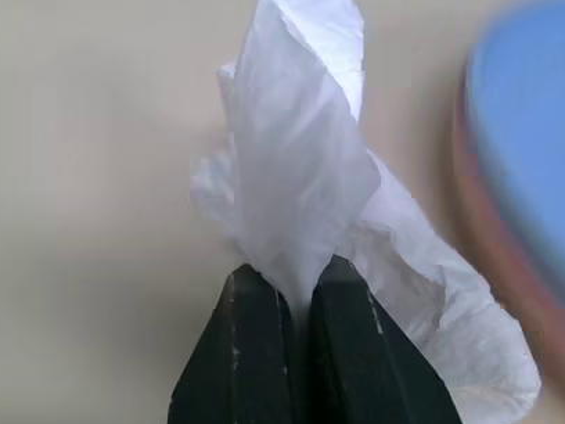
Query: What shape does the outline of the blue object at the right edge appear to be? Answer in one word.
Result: Round
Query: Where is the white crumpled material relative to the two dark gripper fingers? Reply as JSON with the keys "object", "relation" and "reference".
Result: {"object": "white crumpled material", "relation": "held between", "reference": "two dark gripper fingers"}
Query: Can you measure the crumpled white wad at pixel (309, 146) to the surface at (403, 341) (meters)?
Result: 0.028 meters
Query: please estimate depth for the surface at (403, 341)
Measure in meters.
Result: 0.069 meters
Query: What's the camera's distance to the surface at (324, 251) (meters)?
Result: 0.075 meters
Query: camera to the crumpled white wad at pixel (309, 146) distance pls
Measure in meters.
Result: 0.076 meters
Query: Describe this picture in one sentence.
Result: Two dark gripper fingers pinch a crumpled, thin white sheet that looks like tissue or paper above a pale surface, with a blurry blue and reddish-brown object at the right.
